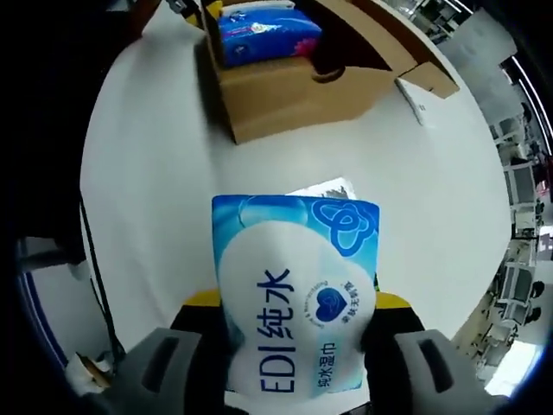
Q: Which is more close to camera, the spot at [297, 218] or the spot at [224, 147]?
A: The spot at [297, 218]
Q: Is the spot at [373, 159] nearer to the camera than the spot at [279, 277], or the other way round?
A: The spot at [279, 277]
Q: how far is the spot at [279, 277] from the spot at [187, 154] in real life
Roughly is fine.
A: Around 7 in
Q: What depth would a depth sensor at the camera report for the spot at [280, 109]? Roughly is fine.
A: Around 5 in
